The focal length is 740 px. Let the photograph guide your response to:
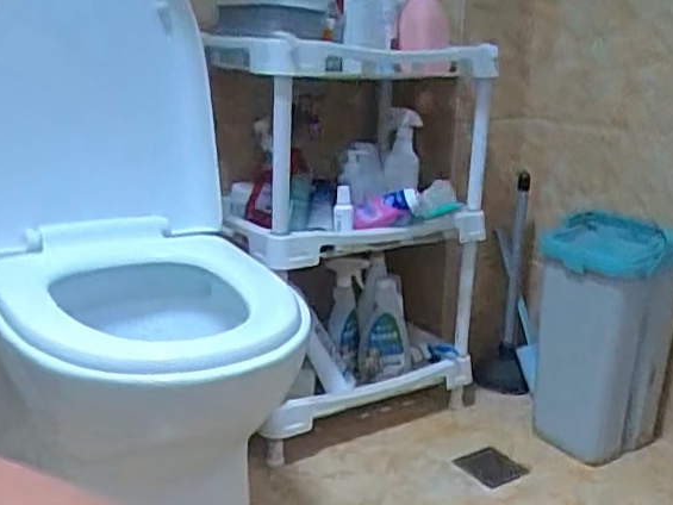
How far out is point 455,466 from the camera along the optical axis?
128.3 centimetres

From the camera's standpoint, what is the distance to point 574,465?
1316mm

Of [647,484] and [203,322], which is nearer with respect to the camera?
[203,322]

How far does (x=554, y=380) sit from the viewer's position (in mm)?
1401

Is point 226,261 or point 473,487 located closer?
point 226,261

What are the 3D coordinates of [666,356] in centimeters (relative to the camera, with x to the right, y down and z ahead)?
(57.4, 18.1, 128.6)

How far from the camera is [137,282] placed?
1048mm

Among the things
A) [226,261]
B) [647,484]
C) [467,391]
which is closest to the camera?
[226,261]

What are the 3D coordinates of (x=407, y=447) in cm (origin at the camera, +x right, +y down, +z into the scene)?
(12.7, 34.5, 131.6)

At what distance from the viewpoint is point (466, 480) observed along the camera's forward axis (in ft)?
4.05

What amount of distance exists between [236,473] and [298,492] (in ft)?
1.16

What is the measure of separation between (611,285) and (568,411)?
287mm

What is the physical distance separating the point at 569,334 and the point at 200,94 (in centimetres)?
78.0

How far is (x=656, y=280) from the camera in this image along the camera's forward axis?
4.008ft

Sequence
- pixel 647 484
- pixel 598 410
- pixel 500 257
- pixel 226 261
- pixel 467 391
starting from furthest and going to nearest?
pixel 500 257 → pixel 467 391 → pixel 598 410 → pixel 647 484 → pixel 226 261

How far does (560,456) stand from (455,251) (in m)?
0.43

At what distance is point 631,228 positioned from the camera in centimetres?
137.7

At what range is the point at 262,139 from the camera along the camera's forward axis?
1.27 m

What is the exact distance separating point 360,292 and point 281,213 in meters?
0.21

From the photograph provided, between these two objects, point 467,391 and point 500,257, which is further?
point 500,257

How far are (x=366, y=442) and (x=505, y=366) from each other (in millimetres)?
413

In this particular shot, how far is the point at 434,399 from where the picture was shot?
1.43m

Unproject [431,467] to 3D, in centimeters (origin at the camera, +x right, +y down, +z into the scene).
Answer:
(16.5, 37.2, 128.7)
